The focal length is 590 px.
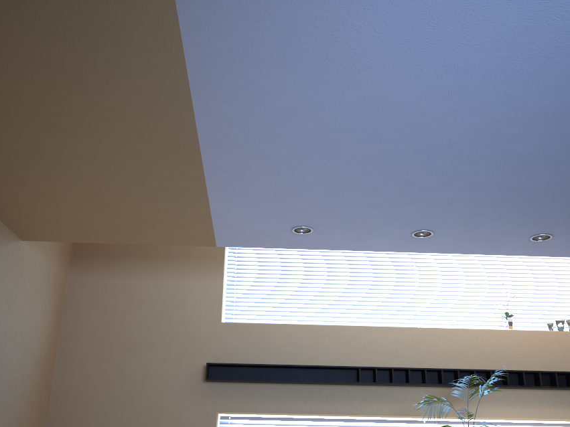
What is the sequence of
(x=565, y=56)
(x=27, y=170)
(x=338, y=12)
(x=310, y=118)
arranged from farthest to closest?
(x=27, y=170), (x=310, y=118), (x=565, y=56), (x=338, y=12)

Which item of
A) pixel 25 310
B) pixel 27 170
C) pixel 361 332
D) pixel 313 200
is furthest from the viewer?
pixel 361 332

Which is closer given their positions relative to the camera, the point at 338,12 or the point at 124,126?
the point at 338,12

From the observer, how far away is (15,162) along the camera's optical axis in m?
4.62

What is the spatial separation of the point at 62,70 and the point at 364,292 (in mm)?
5834

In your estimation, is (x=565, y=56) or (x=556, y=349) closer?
(x=565, y=56)

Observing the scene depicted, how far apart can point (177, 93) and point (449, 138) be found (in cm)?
189

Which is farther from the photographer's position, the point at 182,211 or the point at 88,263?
the point at 88,263

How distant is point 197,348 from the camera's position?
7658 mm

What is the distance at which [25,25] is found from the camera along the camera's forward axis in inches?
123

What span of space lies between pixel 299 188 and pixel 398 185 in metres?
0.82

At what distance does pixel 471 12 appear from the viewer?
3.02 metres

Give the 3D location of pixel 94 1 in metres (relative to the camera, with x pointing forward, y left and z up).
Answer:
(2.96, 0.94, 1.05)

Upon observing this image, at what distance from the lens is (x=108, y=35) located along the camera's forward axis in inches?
126

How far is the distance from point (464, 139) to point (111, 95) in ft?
7.87

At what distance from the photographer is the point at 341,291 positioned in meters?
8.41

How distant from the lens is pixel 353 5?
9.76ft

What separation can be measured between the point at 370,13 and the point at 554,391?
6512 mm

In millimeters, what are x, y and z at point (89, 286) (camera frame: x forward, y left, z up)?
(7886, 2620, -974)

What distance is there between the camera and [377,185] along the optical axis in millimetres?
4928

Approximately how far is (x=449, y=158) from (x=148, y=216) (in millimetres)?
2816

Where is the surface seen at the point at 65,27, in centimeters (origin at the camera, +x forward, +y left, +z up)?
(314, 116, 98)

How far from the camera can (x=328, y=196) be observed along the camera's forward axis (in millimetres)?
5144
